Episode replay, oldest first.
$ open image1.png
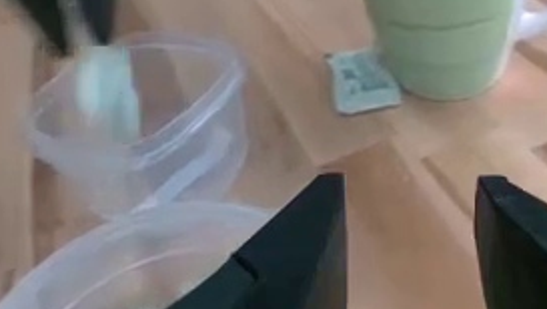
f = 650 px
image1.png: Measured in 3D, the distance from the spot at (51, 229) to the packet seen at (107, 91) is 69 mm.
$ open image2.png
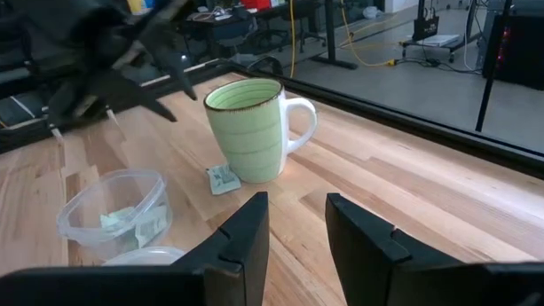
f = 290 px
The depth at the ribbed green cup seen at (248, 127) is 288 mm.
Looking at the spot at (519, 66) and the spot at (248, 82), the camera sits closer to the spot at (248, 82).
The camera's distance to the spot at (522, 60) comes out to 2257 mm.
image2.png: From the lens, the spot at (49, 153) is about 516 mm away.
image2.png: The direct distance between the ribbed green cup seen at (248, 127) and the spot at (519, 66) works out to 2924 mm.
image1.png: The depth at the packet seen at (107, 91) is 310 mm.
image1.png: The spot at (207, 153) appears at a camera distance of 284 mm.
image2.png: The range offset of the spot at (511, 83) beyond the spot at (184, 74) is 2085 mm.
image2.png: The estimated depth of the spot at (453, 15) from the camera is 3882 mm.
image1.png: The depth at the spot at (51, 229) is 319 mm.
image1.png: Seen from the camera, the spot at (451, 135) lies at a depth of 305 mm.
